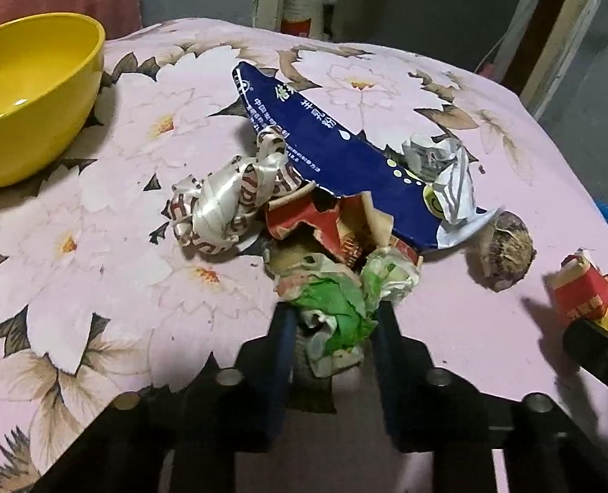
point x=430, y=108 camera distance	0.191 meters
the floral pink tablecloth near x=77, y=196 observed depth	0.152 meters
viewer distance to the crumpled green wrapper near x=337, y=313	0.104 meters
nearest to cam (point x=538, y=43|point x=285, y=163)	point x=285, y=163
direct distance the crumpled green wrapper near x=337, y=313–the floral pink tablecloth near x=77, y=196	0.146 meters
foreground pick, point x=434, y=164 vs point x=367, y=269	point x=367, y=269
lens-to-point x=189, y=16 distance	0.482 meters
